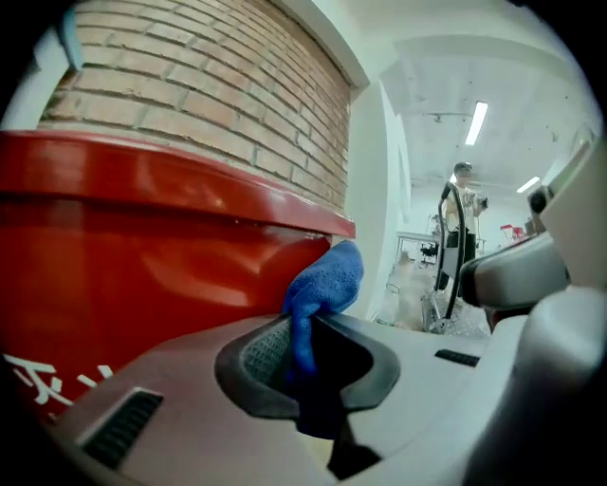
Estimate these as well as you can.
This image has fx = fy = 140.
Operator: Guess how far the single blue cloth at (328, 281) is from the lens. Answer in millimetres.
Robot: 97 millimeters
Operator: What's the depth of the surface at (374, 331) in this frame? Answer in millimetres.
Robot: 65 millimeters
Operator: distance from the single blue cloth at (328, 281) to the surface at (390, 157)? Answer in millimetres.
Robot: 783 millimeters
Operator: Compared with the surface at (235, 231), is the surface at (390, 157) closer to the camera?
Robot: No
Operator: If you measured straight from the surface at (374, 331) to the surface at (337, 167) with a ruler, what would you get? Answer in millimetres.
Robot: 669 millimeters
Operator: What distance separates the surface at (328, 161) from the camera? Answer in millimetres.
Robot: 543 millimeters
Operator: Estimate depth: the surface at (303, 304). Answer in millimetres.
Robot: 93 millimeters
